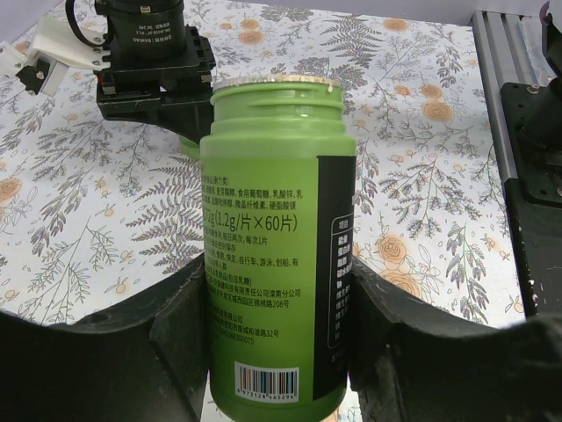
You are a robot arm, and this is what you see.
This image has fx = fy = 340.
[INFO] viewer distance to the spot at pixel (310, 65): 0.494 m
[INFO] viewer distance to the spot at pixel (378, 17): 0.575 m
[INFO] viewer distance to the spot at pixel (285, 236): 0.091 m
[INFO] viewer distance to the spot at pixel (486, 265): 0.315 m
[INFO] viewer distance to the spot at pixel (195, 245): 0.327 m
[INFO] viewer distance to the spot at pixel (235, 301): 0.097 m
